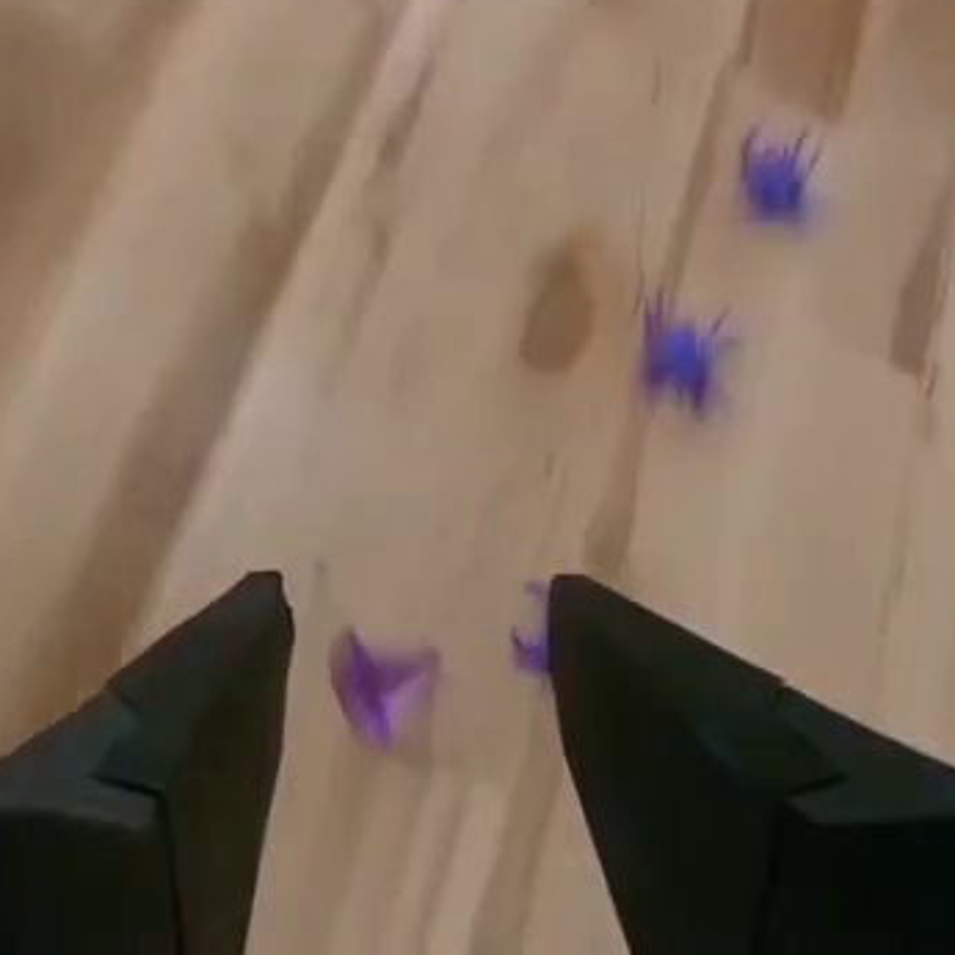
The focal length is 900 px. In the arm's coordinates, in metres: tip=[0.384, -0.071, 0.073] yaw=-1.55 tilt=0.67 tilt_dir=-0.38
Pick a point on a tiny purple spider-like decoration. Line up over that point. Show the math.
Tiny purple spider-like decoration: at (382, 680)
Spot straight below the gripper: (282, 654)
Error right in the image ≈ 0.022 m
Error up in the image ≈ -0.005 m
Image right, in the arm's axes = (cos(yaw), sin(yaw)) = (cos(-1.55), sin(-1.55)) = (0.021, -1.000)
Image up, in the arm's axes = (-sin(yaw), cos(yaw)) = (1.000, 0.021)
Move = error right * image right + error up * image up = 0.022 * (0.021, -1.000) + (-0.005) * (1.000, 0.021) = (-0.005, -0.022) m
Goal = tip + move = (0.384, -0.071) + (-0.005, -0.022) = (0.379, -0.093) m
Length of the move = sqrt((-0.005)^2 + (-0.022)^2) = 0.023 m
Lined up to begin with (within 0.02 m)? 0.023 >= 0.02, so no
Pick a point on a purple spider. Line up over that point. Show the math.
Purple spider: at (774, 169)
Spot straight below the gripper: (282, 654)
Error right in the image ≈ 0.140 m
Error up in the image ≈ 0.137 m
Image right, in the arm's axes = (cos(yaw), sin(yaw)) = (cos(-1.55), sin(-1.55)) = (0.021, -1.000)
Image up, in the arm's axes = (-sin(yaw), cos(yaw)) = (1.000, 0.021)
Move = error right * image right + error up * image up = 0.140 * (0.021, -1.000) + 0.137 * (1.000, 0.021) = (0.140, -0.137) m
Goal = tip + move = (0.384, -0.071) + (0.140, -0.137) = (0.524, -0.208) m
Length of the move = sqrt(0.140^2 + (-0.137)^2) = 0.196 m
Lined up to begin with (within 0.02 m)? 0.196 >= 0.02, so no
